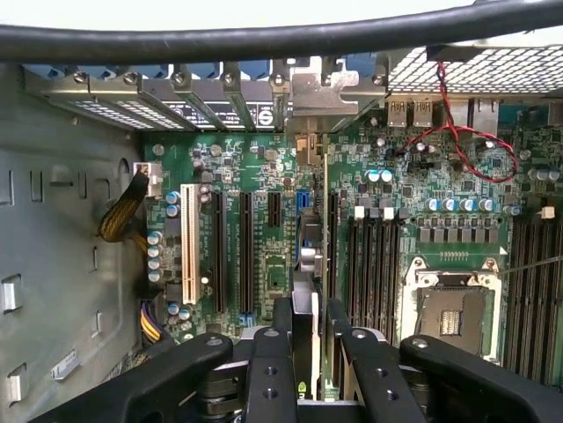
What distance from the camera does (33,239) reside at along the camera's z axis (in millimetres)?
150

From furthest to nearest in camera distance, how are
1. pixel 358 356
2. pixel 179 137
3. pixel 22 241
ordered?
pixel 179 137 > pixel 22 241 > pixel 358 356

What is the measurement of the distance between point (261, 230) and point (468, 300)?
0.166 meters

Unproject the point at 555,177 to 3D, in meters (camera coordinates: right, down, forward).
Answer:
(0.200, -0.028, 0.249)

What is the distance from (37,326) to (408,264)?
0.232 meters

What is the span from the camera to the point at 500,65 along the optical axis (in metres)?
0.162

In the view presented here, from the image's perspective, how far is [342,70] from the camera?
134mm

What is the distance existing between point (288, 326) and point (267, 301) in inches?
5.69

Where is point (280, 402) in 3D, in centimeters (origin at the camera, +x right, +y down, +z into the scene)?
(0.0, 4.0, 7.3)

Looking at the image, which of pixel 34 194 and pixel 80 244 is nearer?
pixel 34 194

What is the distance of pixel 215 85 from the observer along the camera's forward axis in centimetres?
14.5

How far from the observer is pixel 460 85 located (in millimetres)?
195

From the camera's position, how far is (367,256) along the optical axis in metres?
0.258

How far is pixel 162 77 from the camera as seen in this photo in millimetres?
138

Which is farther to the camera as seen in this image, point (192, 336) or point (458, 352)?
point (192, 336)

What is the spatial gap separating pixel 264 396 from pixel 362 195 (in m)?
0.199

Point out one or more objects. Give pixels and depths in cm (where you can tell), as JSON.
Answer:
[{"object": "thick black cable", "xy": [265, 40]}, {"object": "gpu", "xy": [310, 265]}, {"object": "motherboard", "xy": [265, 176], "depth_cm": 25.5}]

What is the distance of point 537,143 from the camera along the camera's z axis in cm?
25.5
